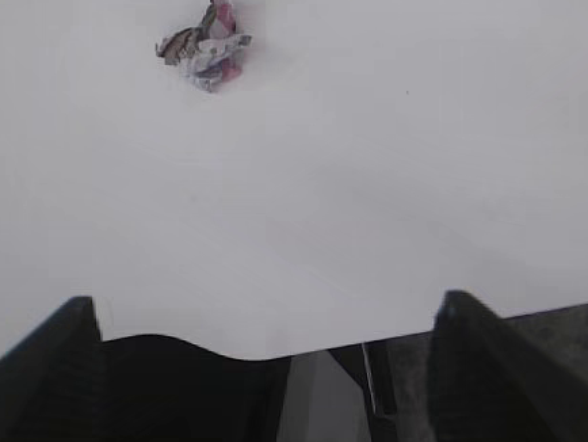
Question: Between the spot at pixel (281, 441) and the spot at pixel (289, 260), which is at greater depth? Return JSON.
Answer: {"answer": "spot at pixel (281, 441)"}

Question: What's the as-the-crow-flies distance from the spot at pixel (183, 23) to the spot at pixel (289, 260) (inches)? Return JSON.
Answer: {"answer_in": 5.0}

Question: What's the range from the camera to the spot at pixel (519, 388) (inches)? Return JSON.
Answer: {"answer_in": 3.5}

